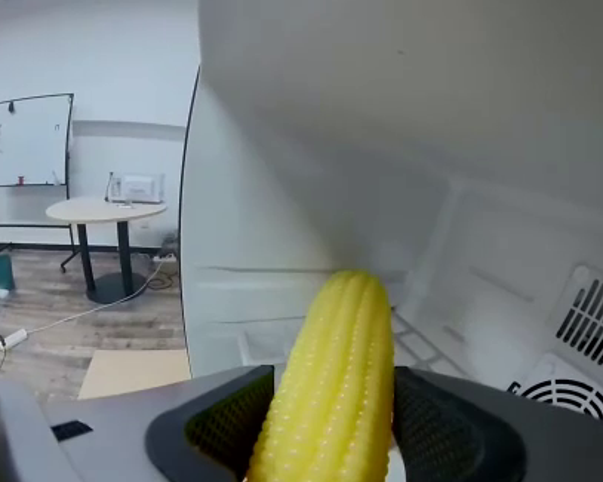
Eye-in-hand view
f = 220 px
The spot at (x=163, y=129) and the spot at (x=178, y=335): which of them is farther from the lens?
The spot at (x=163, y=129)
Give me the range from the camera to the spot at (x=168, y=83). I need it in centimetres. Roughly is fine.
Approximately 196 cm
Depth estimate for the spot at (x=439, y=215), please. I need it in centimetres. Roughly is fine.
Approximately 17 cm
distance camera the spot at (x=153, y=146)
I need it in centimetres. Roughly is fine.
Approximately 214 cm
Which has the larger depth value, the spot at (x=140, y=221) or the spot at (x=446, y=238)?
The spot at (x=140, y=221)
